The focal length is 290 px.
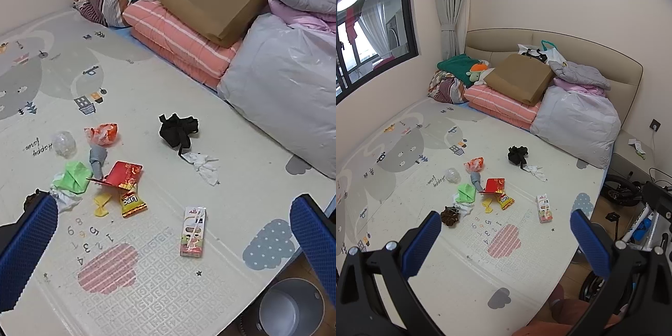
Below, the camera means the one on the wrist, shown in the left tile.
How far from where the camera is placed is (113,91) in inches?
39.72

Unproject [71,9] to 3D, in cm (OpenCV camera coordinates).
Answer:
(-61.9, -96.5, 150.1)

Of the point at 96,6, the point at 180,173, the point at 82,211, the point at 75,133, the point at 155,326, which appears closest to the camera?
the point at 155,326

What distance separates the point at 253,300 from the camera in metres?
0.59

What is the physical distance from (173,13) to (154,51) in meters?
0.21

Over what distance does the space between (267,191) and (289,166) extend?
0.391 ft

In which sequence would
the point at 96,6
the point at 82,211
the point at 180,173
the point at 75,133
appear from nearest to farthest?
the point at 82,211
the point at 180,173
the point at 75,133
the point at 96,6

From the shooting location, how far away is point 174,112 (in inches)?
37.21

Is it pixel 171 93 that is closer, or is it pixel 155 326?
pixel 155 326

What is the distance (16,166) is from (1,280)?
851 mm

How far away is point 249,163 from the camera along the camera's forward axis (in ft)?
2.68

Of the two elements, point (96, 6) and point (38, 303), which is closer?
point (38, 303)

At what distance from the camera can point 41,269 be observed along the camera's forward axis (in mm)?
639

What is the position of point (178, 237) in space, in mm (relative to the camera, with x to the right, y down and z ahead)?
(26, 175, 695)

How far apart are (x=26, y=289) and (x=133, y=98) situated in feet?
2.35

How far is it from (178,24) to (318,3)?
53.1cm

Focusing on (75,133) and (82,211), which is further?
(75,133)

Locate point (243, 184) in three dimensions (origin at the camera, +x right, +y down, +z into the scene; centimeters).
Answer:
(20.9, 4.9, 77.8)

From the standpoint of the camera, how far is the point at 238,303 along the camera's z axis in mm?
590

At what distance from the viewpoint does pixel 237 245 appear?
0.68 m

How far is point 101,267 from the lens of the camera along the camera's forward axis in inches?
25.71

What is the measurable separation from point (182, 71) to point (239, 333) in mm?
1070

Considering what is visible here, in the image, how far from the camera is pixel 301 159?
2.680 feet
